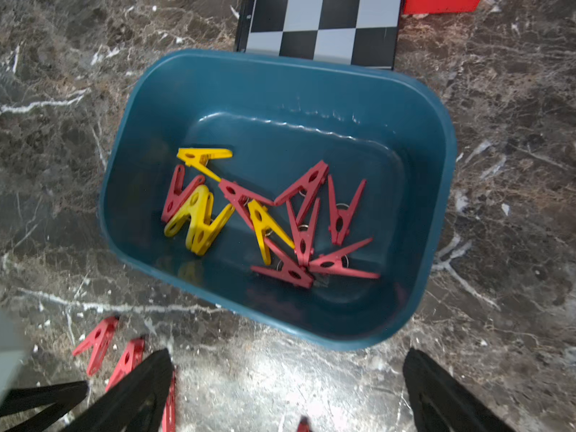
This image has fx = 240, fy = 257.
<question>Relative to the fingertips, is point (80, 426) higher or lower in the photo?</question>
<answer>Lower</answer>
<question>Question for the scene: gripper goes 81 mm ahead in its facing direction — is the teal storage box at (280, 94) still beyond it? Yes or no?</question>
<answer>Yes</answer>
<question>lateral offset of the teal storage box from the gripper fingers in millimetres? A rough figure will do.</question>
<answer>Left: 6 mm</answer>
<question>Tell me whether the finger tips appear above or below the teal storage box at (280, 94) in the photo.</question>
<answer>Below</answer>
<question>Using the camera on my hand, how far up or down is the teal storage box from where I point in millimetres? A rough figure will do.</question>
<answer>Up: 86 mm</answer>
